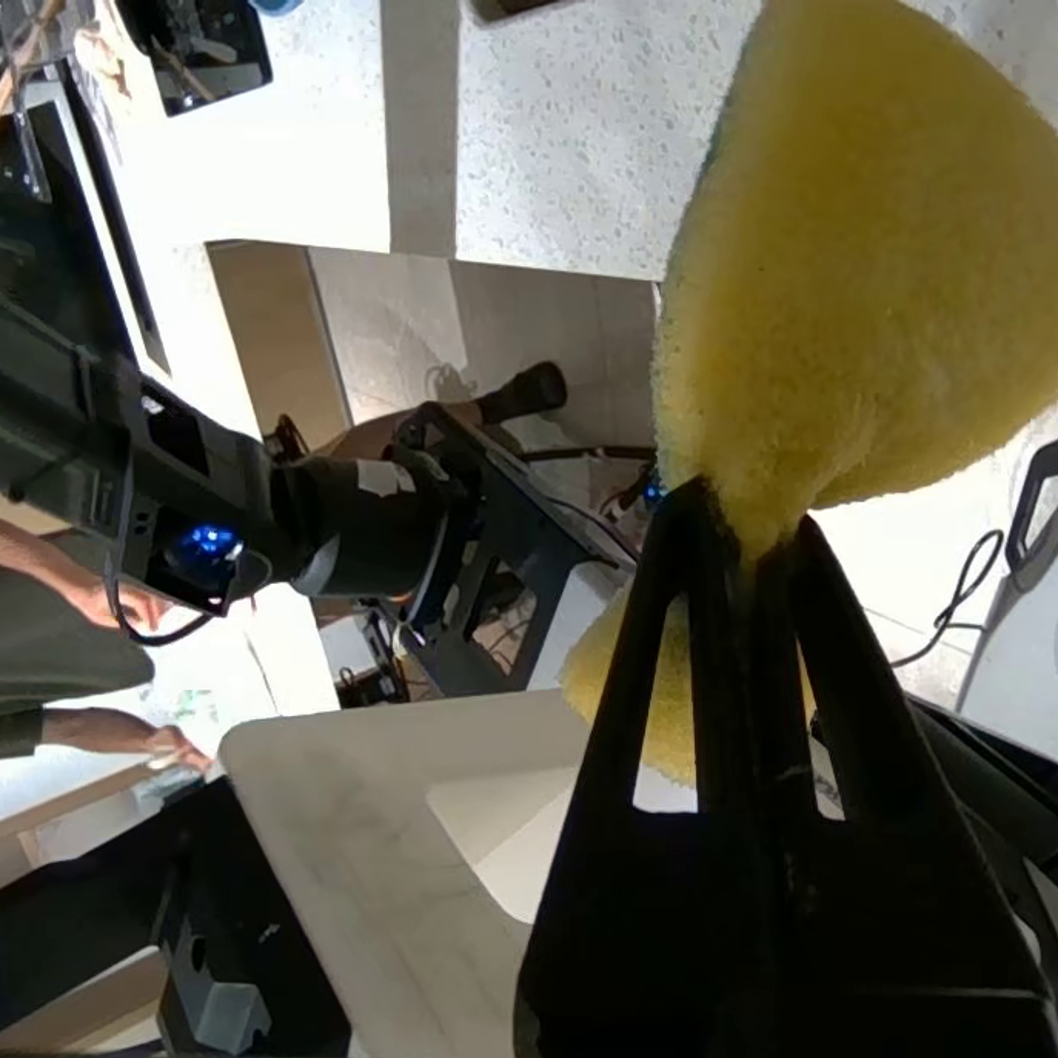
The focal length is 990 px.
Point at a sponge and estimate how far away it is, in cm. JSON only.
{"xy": [906, 282], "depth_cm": 11.4}
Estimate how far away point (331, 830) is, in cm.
26.8
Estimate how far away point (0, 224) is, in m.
1.15
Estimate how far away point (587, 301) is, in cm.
213.0
